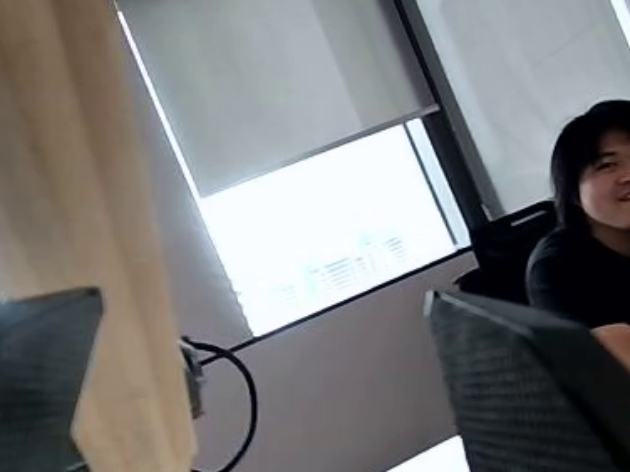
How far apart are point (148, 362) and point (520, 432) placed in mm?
106

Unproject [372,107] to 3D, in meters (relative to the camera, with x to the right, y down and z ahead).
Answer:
(0.223, -0.508, 2.150)

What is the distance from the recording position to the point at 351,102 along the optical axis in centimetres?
212.7

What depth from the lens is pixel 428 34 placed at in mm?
2271

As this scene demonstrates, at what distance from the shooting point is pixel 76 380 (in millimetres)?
87

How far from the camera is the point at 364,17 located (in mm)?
2191

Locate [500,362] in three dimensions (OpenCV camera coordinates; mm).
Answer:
(27, 19, 76)

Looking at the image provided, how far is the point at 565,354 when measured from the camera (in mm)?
69

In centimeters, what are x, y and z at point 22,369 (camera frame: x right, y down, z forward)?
(-4.3, 1.9, 6.8)

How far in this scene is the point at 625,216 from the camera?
1.057 m

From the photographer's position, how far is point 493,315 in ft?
0.261

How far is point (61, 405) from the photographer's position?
0.267 ft

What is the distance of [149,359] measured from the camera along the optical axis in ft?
0.472
